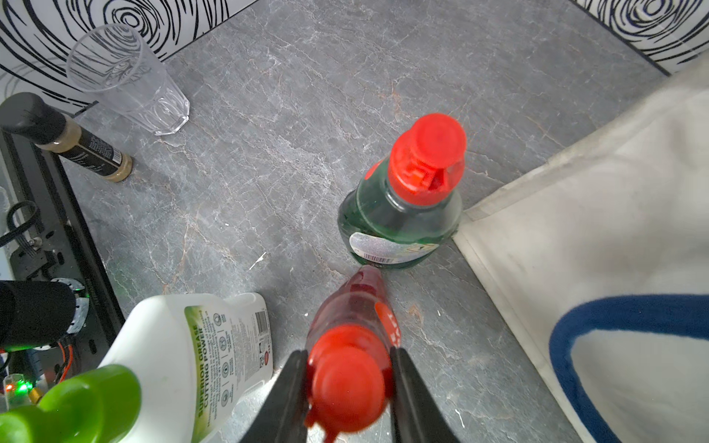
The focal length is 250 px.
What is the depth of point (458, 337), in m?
0.259
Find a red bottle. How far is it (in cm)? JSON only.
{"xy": [353, 334], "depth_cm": 8.3}
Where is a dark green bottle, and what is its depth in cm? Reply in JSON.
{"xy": [400, 214], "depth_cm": 12.1}
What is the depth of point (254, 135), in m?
0.332
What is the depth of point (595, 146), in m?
0.116
